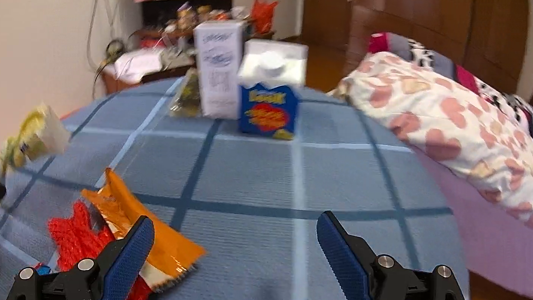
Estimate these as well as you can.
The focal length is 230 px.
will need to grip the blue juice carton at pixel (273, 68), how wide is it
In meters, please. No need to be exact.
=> 0.07 meters
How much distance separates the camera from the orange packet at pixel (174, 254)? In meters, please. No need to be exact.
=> 0.13 meters
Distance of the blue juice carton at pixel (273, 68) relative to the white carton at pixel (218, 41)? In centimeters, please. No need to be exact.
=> 8 centimeters
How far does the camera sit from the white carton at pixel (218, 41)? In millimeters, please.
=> 254 millimeters
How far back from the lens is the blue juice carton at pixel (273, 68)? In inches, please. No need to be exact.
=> 9 inches
